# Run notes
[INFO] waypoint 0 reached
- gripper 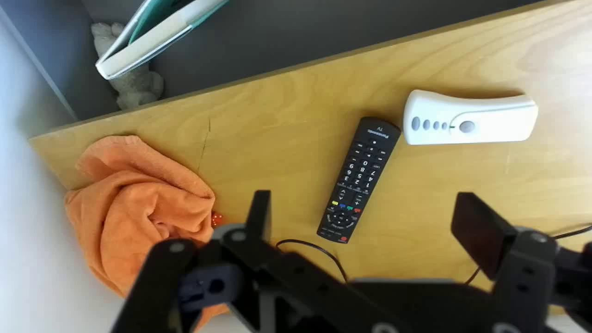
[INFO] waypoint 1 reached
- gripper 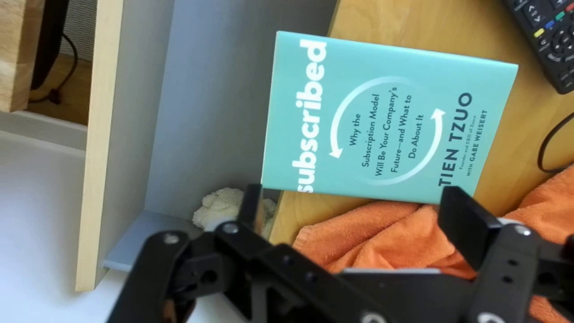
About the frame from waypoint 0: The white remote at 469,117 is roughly 48 mm across.
